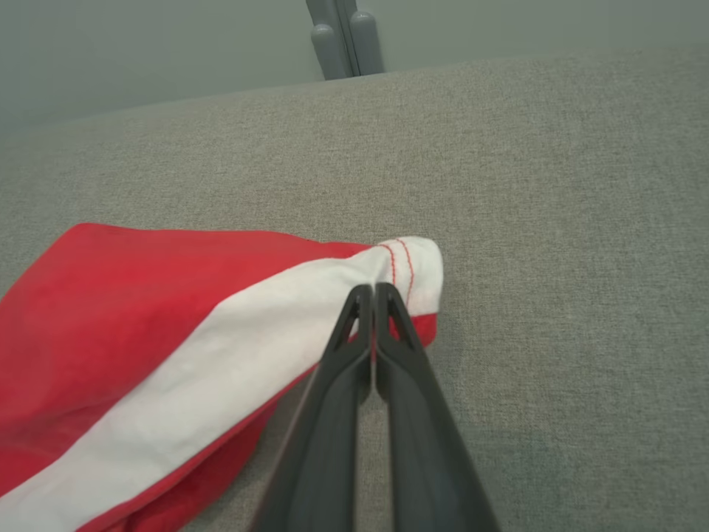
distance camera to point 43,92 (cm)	68.5
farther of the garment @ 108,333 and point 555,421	point 555,421
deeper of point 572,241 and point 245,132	point 245,132
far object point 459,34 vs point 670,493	point 459,34
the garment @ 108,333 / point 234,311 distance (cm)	5.1
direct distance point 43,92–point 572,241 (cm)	92.3
